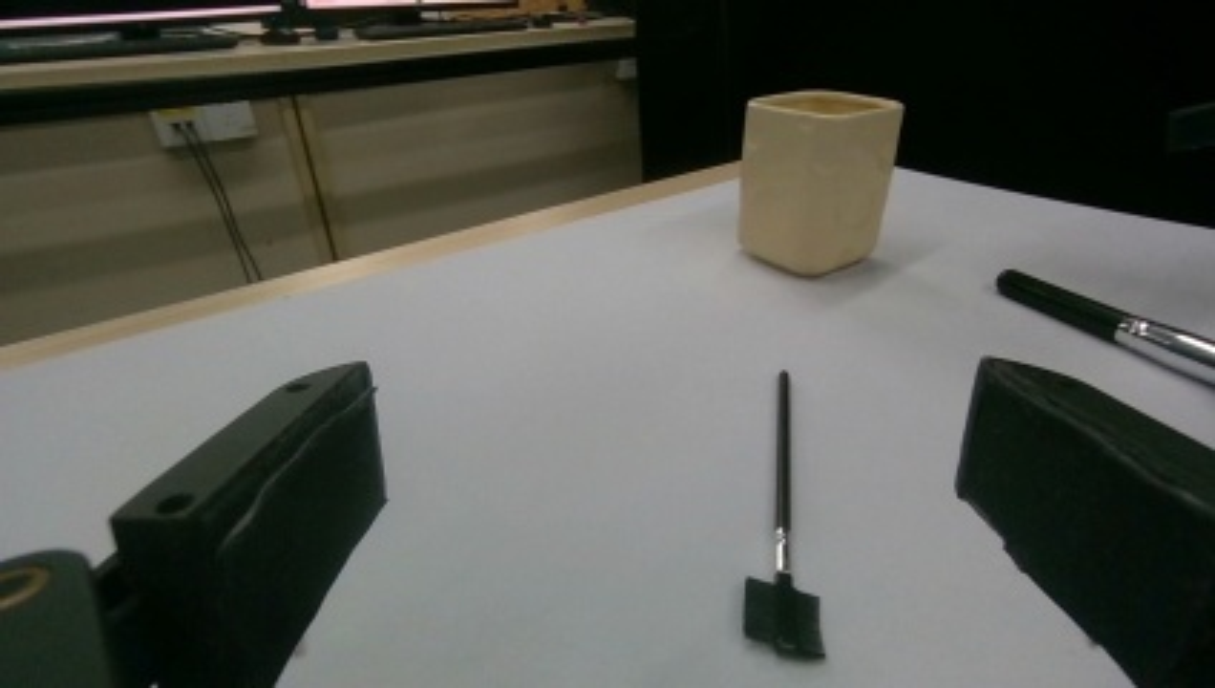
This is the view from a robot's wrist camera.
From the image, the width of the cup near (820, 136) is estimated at 9.7 centimeters.
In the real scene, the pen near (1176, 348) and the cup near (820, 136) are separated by 21.7 centimeters, point to point.
